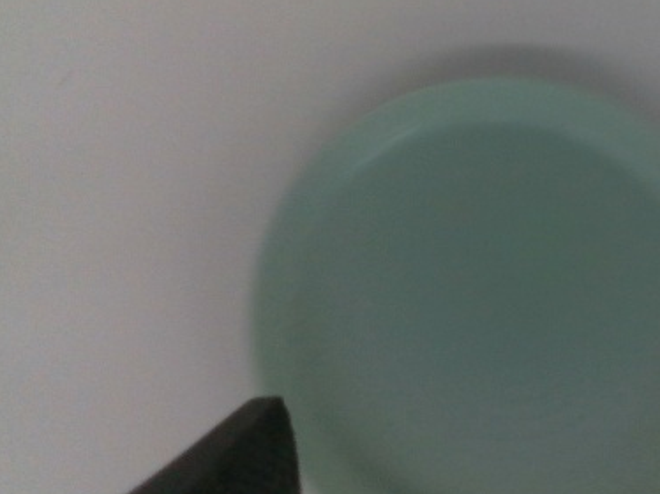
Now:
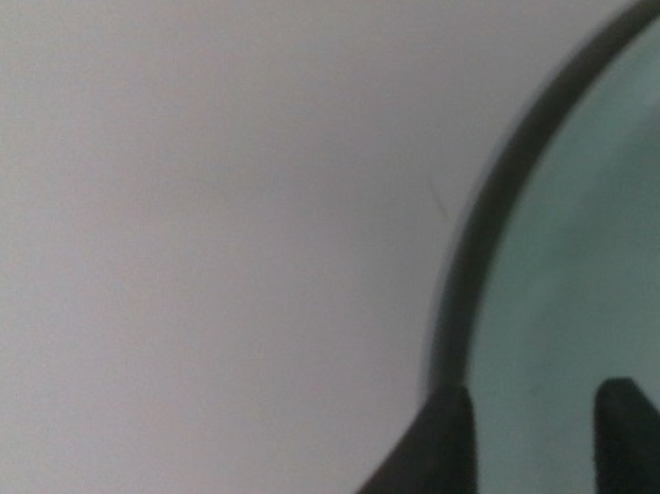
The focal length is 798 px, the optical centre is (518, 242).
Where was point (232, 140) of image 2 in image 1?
out of view
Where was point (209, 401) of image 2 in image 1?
out of view
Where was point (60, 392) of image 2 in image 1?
out of view
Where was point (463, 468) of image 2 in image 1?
on the gripper
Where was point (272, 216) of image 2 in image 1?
out of view
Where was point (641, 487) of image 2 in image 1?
on the gripper
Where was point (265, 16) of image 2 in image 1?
out of view
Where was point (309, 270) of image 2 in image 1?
out of view
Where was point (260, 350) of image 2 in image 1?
out of view
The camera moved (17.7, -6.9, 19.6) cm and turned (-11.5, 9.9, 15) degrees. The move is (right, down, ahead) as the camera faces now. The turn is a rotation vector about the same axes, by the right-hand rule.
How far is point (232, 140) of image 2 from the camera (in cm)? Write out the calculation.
In image 1: out of view, so can't triangulate
Estimated depth ≈ 15.5 cm
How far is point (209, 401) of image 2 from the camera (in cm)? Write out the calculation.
In image 1: out of view, so can't triangulate
Estimated depth ≈ 15.0 cm
